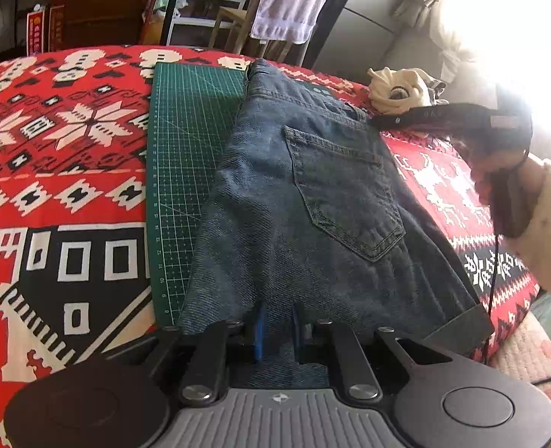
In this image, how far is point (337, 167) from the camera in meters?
0.251

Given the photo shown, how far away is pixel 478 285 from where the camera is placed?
10.96 inches

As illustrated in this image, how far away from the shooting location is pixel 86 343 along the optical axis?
4.77 inches

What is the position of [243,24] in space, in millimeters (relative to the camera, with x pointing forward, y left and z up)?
(908, 127, 792)

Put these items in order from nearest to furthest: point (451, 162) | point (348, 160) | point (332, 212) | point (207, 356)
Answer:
1. point (207, 356)
2. point (332, 212)
3. point (348, 160)
4. point (451, 162)

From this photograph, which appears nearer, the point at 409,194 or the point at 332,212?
the point at 332,212

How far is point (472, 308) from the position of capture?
21.4cm

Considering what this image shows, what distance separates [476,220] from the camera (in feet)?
1.251

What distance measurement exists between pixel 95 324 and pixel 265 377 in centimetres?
10.1

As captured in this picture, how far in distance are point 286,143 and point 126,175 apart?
13.7 cm

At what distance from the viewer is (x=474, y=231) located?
0.358m

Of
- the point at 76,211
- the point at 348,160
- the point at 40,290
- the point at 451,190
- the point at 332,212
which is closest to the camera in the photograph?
the point at 40,290

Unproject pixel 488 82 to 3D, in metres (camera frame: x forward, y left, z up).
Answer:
(1.098, -1.185, 0.832)

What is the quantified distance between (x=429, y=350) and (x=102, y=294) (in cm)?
16.7

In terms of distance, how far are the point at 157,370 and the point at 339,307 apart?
13.2 cm

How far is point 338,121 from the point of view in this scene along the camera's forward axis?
30.1 centimetres

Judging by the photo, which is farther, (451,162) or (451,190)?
(451,162)

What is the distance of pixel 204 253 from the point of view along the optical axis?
0.163 meters

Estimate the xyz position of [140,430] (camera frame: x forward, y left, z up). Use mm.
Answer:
(41, 28, -41)

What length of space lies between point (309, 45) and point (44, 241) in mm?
1855

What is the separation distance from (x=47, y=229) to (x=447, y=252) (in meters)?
0.350

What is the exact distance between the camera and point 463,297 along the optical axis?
0.222 metres

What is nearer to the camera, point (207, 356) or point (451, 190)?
point (207, 356)
